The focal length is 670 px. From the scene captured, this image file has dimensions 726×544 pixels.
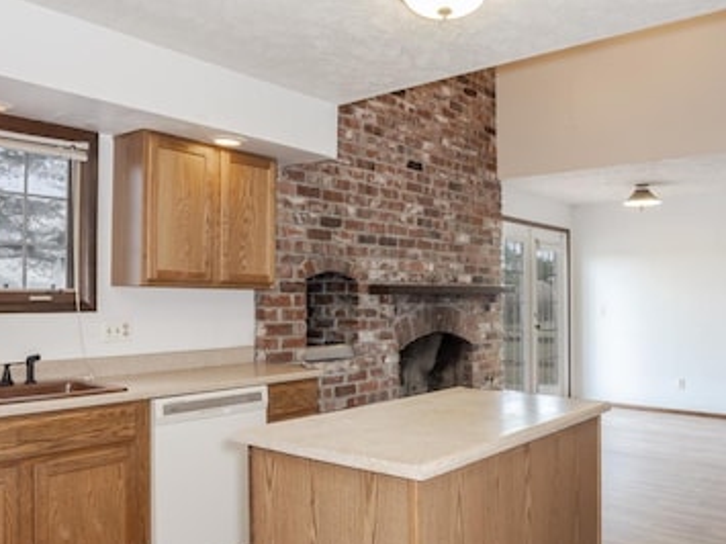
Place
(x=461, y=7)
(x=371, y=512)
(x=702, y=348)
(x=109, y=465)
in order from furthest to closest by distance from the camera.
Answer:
(x=702, y=348), (x=109, y=465), (x=461, y=7), (x=371, y=512)

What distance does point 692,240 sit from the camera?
696 centimetres

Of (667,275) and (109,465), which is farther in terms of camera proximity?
(667,275)

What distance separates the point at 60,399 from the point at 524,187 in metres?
4.84

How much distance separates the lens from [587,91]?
520cm

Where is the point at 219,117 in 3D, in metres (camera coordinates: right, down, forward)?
(-0.67, -0.73, 3.21)

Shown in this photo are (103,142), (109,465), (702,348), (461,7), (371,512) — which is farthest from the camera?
(702,348)

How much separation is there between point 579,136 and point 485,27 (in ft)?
9.56

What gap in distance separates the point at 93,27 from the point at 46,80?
1.02 ft

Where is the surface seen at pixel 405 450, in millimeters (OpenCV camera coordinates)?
(116, 472, 1746)

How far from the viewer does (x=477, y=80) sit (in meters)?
5.56

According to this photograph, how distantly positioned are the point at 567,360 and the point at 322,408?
4473 mm

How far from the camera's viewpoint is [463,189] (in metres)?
5.37

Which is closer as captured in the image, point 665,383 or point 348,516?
point 348,516

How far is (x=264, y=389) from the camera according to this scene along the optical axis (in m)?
3.33

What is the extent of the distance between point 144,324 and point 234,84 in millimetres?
1291

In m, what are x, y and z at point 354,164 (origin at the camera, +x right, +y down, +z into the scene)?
(-0.04, -0.69, 4.36)

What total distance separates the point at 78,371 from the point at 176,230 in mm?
805

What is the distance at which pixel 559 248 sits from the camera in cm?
762

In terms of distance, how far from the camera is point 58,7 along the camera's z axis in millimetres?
2601

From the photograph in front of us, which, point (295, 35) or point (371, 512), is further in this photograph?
point (295, 35)

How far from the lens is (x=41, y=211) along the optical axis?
10.4ft

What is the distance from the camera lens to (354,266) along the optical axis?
4333 millimetres
